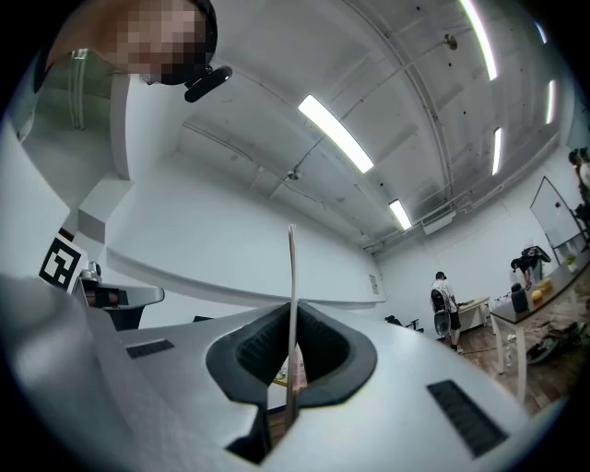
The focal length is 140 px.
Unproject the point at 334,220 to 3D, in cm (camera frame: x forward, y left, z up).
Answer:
(313.1, -87.0, 32.0)

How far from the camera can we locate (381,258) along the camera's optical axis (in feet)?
14.273

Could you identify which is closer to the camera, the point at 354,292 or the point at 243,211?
the point at 243,211

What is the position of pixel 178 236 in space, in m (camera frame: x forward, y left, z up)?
(1.207, 1.242, -0.019)

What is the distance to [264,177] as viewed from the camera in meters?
2.128

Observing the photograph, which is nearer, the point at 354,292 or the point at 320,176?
the point at 320,176

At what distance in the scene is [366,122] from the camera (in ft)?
5.479

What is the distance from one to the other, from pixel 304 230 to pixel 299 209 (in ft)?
1.587

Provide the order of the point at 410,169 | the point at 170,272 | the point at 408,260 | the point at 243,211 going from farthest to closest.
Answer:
the point at 408,260 > the point at 410,169 > the point at 243,211 > the point at 170,272

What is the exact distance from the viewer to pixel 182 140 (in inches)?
57.74

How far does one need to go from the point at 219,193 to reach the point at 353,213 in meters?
2.850

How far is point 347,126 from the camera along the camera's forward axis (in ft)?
5.747

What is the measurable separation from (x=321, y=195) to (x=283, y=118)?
1610mm

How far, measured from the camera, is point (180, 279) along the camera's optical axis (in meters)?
1.143

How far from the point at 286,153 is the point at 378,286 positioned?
4.257 m

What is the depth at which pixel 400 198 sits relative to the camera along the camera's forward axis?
2.892 meters

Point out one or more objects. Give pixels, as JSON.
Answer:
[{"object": "notebook", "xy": [291, 277]}]

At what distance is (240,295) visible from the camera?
150.0 centimetres
